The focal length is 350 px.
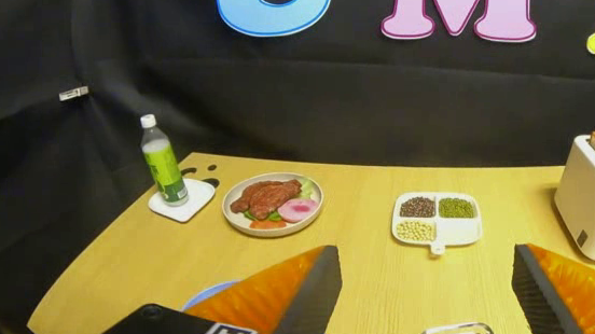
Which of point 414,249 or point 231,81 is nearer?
point 414,249

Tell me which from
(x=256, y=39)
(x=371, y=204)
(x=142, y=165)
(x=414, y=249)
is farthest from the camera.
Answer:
(x=142, y=165)

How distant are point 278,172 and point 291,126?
0.545 feet

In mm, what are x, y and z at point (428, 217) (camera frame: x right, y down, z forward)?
(225, 107, 593)

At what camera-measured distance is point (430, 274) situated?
0.48m

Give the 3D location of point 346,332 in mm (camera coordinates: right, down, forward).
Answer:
(42, 250, 419)

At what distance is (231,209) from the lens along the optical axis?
707 mm

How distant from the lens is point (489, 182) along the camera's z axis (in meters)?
0.68

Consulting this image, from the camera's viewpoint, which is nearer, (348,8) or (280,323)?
(280,323)

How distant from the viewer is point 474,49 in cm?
66.5

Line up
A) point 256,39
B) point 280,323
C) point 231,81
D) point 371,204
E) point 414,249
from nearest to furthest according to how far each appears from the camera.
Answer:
point 280,323 < point 414,249 < point 371,204 < point 256,39 < point 231,81

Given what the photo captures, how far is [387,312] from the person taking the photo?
0.44 metres

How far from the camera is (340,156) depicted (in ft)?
2.96

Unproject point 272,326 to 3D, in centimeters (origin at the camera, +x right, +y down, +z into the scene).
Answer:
(-1.3, 5.7, 10.1)

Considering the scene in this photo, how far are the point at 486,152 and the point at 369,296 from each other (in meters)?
0.55

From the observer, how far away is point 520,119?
713 millimetres

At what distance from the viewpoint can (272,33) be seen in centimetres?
78.7

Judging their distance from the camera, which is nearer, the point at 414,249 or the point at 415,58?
the point at 414,249

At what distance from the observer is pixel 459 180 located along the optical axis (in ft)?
2.34

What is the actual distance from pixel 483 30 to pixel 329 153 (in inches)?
20.13

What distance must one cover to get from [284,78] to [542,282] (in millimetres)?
806

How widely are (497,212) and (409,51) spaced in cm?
44.5

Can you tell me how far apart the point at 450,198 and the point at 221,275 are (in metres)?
0.45
